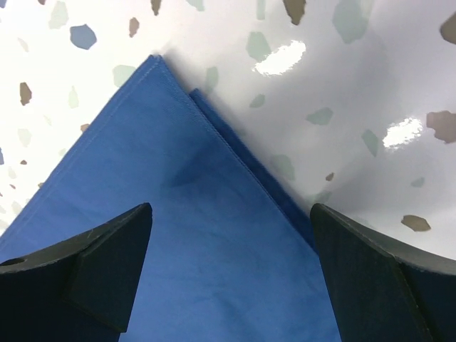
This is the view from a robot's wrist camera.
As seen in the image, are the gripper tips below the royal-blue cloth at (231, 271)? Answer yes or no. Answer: No
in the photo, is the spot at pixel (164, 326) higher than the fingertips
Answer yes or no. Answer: No
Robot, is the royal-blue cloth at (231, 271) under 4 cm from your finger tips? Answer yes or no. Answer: No
